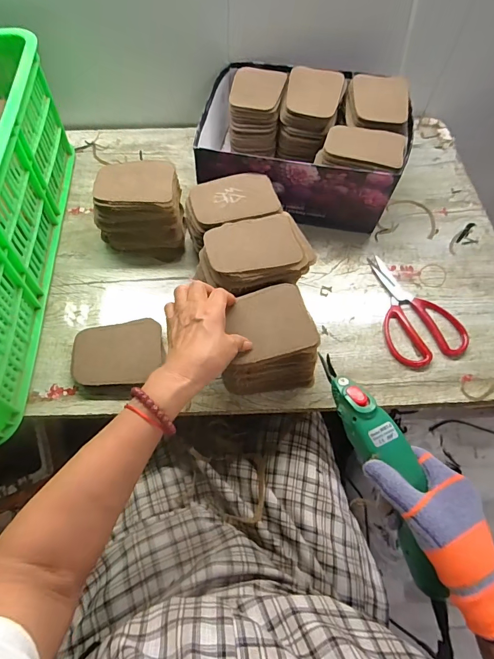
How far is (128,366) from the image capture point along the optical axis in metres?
0.506

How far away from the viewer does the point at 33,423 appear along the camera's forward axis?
80.0 centimetres

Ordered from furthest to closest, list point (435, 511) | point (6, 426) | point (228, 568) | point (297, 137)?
point (297, 137) → point (6, 426) → point (228, 568) → point (435, 511)

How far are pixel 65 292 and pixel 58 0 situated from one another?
0.470 meters

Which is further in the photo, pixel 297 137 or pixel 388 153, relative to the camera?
pixel 297 137

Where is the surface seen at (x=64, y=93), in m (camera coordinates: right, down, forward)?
(-0.327, -0.424, 0.659)

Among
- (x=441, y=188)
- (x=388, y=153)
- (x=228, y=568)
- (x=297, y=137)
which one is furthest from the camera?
(x=441, y=188)

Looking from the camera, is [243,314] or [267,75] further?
[267,75]

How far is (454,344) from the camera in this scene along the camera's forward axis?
562mm

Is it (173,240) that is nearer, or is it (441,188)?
(173,240)

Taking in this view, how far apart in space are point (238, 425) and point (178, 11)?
0.692 meters

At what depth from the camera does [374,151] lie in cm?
57.3

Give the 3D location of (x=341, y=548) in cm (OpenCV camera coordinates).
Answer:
(11.3, 26.6, 47.3)

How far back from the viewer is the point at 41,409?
0.485 metres

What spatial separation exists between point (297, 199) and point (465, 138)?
50.9 centimetres

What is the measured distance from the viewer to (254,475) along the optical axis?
517 millimetres

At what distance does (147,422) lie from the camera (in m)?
0.344

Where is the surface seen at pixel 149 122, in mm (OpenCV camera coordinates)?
(-190, -402, 724)

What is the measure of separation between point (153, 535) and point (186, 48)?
778mm

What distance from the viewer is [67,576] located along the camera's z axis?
292 mm

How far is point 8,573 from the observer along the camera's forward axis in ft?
0.875

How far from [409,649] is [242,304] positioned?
35.4 cm

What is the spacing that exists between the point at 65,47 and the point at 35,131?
0.187 meters
